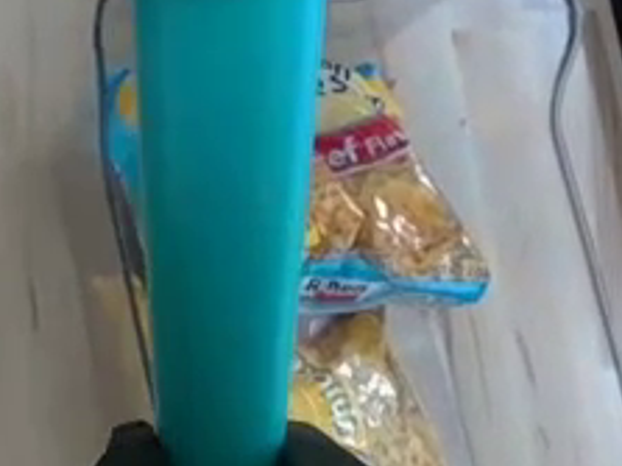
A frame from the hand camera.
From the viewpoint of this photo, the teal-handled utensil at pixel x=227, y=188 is 8 cm away.
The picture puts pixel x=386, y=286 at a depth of 32 cm.
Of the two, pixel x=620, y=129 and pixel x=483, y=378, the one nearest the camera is pixel x=483, y=378.
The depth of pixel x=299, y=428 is 11 cm.
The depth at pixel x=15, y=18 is 35 cm.
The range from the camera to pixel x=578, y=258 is 44 cm.
